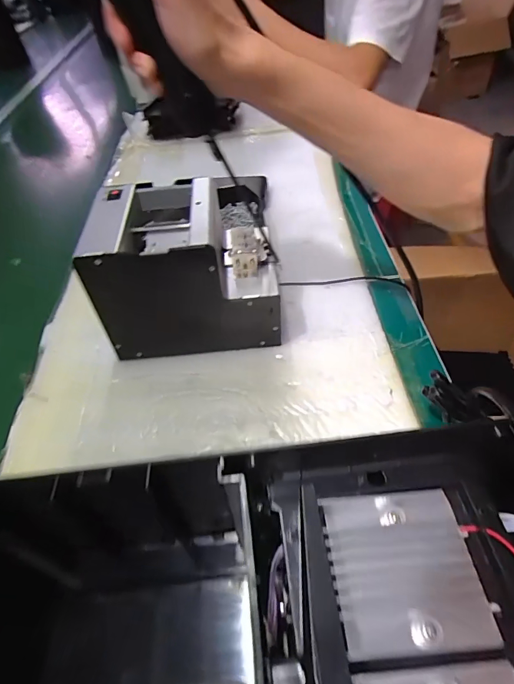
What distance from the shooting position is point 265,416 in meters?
0.390

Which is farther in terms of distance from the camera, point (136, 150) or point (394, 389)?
point (136, 150)

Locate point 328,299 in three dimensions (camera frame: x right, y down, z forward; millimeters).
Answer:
(87, -52, 493)

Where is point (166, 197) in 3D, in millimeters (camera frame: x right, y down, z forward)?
(-97, -155, 432)

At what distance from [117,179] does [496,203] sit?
72.4 centimetres

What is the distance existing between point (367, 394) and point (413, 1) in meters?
0.918

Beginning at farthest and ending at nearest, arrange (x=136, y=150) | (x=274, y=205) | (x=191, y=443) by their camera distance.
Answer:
(x=136, y=150) → (x=274, y=205) → (x=191, y=443)

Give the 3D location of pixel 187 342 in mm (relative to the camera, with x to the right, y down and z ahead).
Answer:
(-75, 0, 437)

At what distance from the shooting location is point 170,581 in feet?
0.953

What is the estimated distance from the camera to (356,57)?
829mm

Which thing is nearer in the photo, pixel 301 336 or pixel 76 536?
pixel 76 536

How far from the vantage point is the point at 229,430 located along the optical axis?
0.381 meters

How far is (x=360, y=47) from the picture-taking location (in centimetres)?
80.7

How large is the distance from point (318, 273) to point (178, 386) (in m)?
0.233

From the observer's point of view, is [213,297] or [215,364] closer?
[213,297]

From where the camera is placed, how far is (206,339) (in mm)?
435

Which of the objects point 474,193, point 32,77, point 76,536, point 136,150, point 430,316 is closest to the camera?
point 76,536

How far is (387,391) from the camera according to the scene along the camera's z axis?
0.394m

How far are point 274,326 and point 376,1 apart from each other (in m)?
0.810

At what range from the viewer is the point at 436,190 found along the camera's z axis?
1.047ft

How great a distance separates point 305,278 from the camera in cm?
51.5

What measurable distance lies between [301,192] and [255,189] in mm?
76

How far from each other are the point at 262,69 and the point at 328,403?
0.282 m
